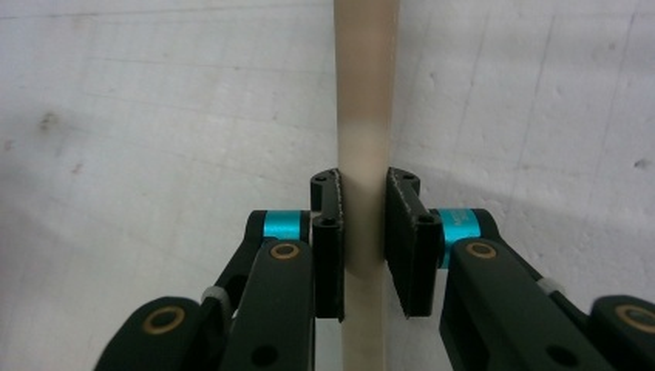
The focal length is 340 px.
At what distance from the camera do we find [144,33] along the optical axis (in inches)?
7.74

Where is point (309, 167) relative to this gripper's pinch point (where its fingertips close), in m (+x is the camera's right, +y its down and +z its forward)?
(-0.016, -0.013, 0.023)

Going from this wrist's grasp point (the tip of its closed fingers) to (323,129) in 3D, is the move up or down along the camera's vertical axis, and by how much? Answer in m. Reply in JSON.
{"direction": "up", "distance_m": 0.029}

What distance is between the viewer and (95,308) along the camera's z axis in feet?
0.59

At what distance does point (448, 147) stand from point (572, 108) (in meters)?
0.04

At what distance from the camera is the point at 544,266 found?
9.7 cm

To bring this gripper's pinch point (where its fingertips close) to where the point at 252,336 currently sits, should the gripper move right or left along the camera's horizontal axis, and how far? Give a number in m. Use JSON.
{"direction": "left", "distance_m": 0.020}

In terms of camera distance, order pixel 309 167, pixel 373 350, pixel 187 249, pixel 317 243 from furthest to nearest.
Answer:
pixel 187 249 > pixel 309 167 > pixel 373 350 > pixel 317 243

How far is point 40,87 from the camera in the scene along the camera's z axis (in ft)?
0.80

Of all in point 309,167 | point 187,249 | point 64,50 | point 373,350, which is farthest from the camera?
point 64,50

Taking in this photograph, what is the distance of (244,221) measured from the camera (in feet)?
0.48

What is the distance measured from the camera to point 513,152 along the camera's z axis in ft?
0.34

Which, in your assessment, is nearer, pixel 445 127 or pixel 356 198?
pixel 356 198

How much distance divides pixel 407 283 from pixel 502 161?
0.06 m

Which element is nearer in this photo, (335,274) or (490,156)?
(335,274)

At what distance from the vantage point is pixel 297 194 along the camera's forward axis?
136 mm

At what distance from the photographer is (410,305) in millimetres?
76

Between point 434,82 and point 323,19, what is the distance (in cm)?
5.8

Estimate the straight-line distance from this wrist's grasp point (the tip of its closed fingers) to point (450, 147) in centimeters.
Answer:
3.8

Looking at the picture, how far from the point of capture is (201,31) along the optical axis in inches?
6.87

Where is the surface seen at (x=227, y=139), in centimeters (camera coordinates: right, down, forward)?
(-4.7, -2.1, 15.6)

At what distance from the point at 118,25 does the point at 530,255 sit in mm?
253

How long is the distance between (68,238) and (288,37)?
0.18 m

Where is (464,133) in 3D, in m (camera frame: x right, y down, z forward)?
(0.045, -0.017, 0.111)

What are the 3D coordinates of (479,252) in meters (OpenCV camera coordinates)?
(0.031, 0.014, 0.068)

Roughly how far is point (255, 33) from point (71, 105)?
0.15 metres

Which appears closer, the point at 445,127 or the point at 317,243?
the point at 317,243
